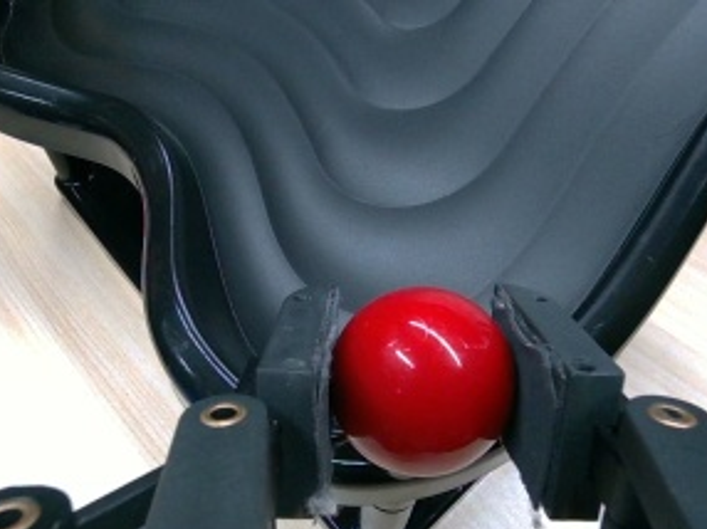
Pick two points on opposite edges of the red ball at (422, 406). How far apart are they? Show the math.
Actual size ≈ 3.1 cm
Edges: (422, 287), (422, 475)
Size in the image = 475 − 287 = 188 px
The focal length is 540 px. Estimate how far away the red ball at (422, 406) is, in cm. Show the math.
Distance from the camera = focal length × actual size ÷ size in the image = 540 × 3.1 ÷ 188 = 8.9 cm
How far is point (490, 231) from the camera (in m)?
0.158
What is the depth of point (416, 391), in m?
0.082
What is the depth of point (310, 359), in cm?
7.5
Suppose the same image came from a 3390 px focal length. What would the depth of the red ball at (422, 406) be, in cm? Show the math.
Distance from the camera = focal length × actual size ÷ size in the image = 3390 × 3.1 ÷ 188 = 55.9 cm
